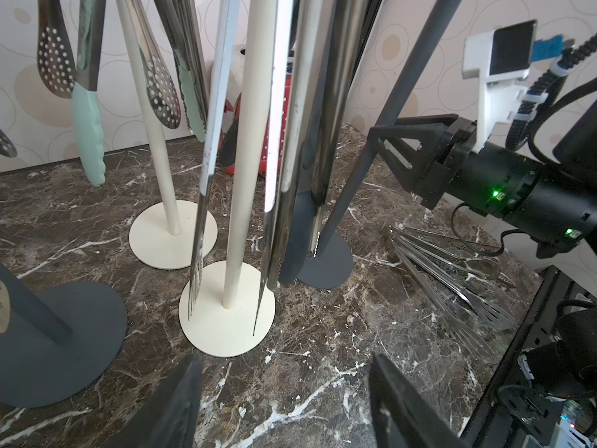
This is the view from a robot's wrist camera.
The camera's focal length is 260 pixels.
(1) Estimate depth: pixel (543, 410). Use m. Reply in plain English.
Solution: I'd say 0.392 meters.
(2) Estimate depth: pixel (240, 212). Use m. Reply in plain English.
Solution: I'd say 0.229 meters.
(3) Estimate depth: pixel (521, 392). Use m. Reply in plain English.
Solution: I'd say 0.405 meters.
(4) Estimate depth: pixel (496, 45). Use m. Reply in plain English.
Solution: I'd say 0.208 meters.
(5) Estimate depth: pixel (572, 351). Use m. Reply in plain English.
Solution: I'd say 0.365 meters.
